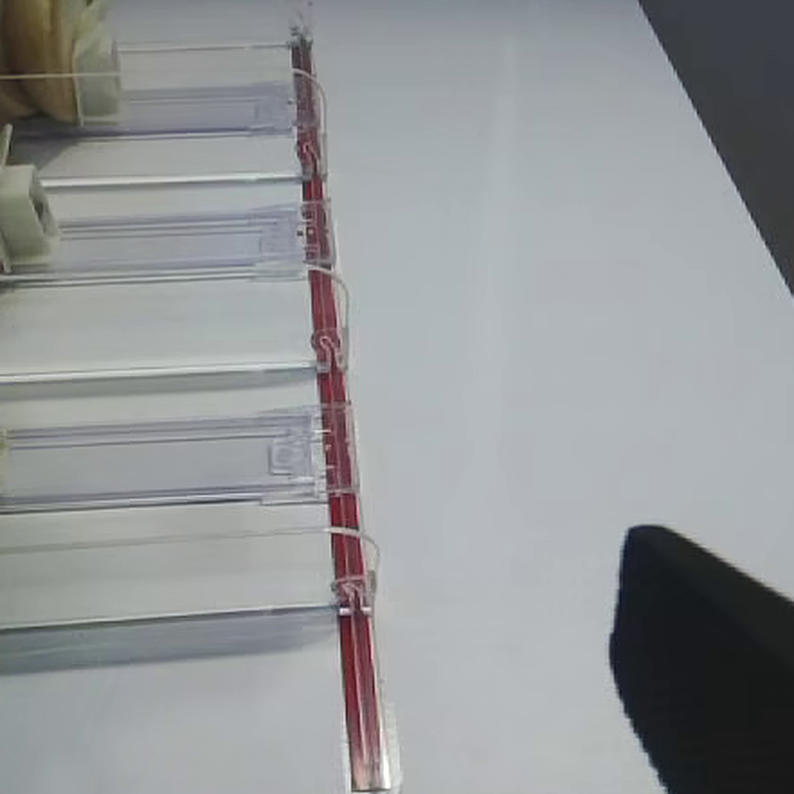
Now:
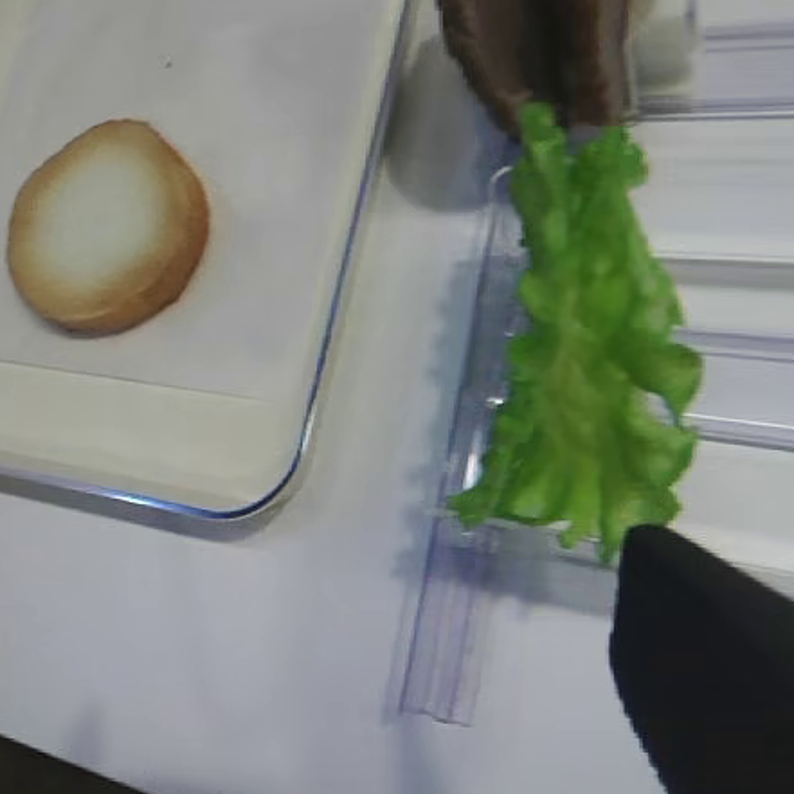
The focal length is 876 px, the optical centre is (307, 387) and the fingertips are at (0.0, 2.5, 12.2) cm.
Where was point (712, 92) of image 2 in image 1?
[70, 263]
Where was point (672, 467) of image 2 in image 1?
out of view
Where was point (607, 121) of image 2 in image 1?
out of view
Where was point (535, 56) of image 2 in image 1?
out of view
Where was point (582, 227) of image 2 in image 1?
out of view
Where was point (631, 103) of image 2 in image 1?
[3, 267]
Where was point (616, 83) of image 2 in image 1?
out of view
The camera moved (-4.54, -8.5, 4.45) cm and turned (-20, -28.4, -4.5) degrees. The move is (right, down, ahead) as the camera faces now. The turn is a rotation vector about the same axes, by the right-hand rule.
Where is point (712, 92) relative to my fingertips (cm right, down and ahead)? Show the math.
Match in image 1: (70, 263)
Lens distortion: small
With the camera's turn undone = (70, 263) rotated by (20, 28.4, 4.5) degrees = (542, -87)
Disparity in y = -87 − 92 = -179 px
Pixels from centre = -87 − 387 = -474 px
Depth = (focal length × move down − pixels from centre × move ahead) / disparity = (876 × (-8.5) − (-474) × 4.45) / (-179) = (-7446 − (-2109.3)) / (-179) = -5336.7 / (-179) = 29.8 cm
Right of the camera ≈ 13.6 cm
Down from the camera ≈ -9.9 cm
From the fingertips = (right, down, depth) − fingertips = (13.6, -9.9, 29.8) − (0.0, 2.5, 12.2) = (13.6, -12.4, 17.6) cm
Is that point where the fingertips would close? no
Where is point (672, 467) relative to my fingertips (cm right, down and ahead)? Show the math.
Match in image 1: out of view, so can't triangulate
Depth by eye ≈ 18.8 cm
Right of the camera = (x − centre x) × depth / focal length = (672 − 307) × 18.8 / 876 = 7.8 cm
Down from the camera = (y − centre y) × depth / focal length = (467 − 387) × 18.8 / 876 = 1.7 cm
From the fingertips = (right, down, depth) − fingertips = (7.8, 1.7, 18.8) − (0.0, 2.5, 12.2) = (7.8, -0.8, 6.6) cm
Is that point where the fingertips would close? no
